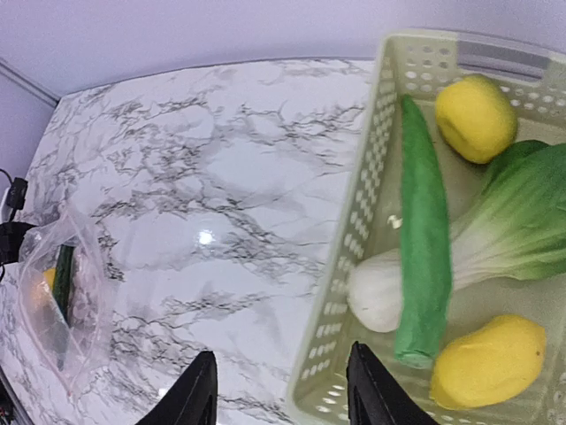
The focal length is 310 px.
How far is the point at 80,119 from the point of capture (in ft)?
1.78

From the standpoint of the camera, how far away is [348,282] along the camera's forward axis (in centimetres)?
19.6

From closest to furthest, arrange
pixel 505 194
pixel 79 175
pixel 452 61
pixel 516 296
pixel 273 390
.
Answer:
pixel 505 194, pixel 516 296, pixel 452 61, pixel 273 390, pixel 79 175

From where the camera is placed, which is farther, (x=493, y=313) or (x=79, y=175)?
(x=79, y=175)

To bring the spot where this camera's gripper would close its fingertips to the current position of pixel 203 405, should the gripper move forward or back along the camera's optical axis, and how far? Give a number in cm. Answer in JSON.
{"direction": "back", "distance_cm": 1.8}

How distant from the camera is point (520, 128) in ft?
0.71

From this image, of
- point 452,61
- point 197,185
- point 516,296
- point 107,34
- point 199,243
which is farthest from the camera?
point 107,34

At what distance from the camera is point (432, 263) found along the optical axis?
0.15m

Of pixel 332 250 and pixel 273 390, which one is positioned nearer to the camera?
pixel 332 250

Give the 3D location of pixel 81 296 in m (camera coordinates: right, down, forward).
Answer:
(-0.285, 0.126, 0.374)

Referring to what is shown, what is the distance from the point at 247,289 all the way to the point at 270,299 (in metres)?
0.03

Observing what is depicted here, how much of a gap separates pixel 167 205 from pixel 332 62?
0.848ft

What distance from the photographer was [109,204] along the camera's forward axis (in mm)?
403

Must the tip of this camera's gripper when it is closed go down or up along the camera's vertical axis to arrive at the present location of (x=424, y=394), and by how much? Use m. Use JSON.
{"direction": "down", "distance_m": 0.092}

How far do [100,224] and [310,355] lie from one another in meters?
0.37

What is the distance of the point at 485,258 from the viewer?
16.0 centimetres

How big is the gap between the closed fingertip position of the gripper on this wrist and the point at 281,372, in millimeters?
174

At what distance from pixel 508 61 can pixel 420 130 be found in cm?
10.0

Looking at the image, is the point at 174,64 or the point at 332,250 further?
the point at 174,64

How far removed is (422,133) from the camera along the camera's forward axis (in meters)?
0.21

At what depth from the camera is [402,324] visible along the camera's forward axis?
13.9 cm

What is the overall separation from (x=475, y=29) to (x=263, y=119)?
252 millimetres

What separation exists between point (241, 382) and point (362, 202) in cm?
19.5

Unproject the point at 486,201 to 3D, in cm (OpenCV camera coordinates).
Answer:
(14.0, -0.6, 16.9)

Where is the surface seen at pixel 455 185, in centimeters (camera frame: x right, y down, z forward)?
(15.5, -2.1, 23.0)

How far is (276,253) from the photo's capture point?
0.28m

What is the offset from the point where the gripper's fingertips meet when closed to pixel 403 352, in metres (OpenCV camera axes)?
(0.062, 0.018, 0.036)
